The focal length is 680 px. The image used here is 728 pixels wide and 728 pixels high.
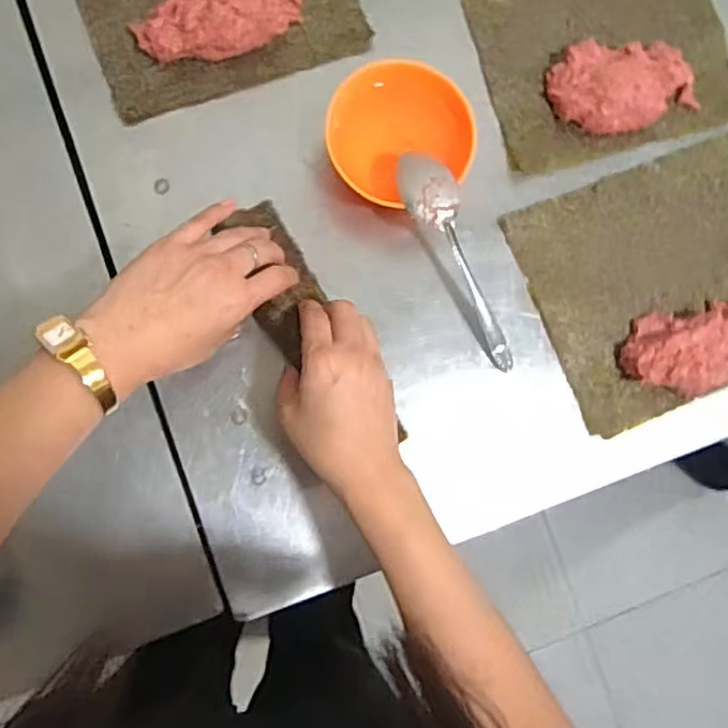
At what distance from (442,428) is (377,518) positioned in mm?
132

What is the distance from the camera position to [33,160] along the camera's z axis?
0.481m

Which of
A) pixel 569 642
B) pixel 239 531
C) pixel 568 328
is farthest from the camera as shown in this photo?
pixel 569 642

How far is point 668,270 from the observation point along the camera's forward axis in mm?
542

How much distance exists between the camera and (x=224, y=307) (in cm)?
39.4

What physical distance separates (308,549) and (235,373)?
0.446 feet

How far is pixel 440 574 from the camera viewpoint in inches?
15.24

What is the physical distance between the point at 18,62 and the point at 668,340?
519mm

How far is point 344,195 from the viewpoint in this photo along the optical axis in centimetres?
51.4

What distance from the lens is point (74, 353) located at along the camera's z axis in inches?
13.24

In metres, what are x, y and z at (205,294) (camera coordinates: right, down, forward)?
(-0.092, -0.040, 0.390)

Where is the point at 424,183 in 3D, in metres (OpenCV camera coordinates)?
(0.041, -0.124, 0.469)

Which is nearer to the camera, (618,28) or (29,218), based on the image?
(29,218)

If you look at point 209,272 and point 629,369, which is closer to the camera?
point 209,272

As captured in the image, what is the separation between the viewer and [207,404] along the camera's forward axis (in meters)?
0.481

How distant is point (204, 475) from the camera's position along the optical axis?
0.476 metres

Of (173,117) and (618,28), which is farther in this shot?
(618,28)

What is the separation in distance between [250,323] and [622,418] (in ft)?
0.945

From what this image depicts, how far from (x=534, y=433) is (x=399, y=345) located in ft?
0.399

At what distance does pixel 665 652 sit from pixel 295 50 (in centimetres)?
138.3

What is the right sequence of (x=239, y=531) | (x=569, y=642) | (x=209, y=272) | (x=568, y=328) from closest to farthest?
(x=209, y=272), (x=239, y=531), (x=568, y=328), (x=569, y=642)

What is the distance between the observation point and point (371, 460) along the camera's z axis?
40.6cm

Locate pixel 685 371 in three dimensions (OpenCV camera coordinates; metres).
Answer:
(0.238, 0.006, 0.509)
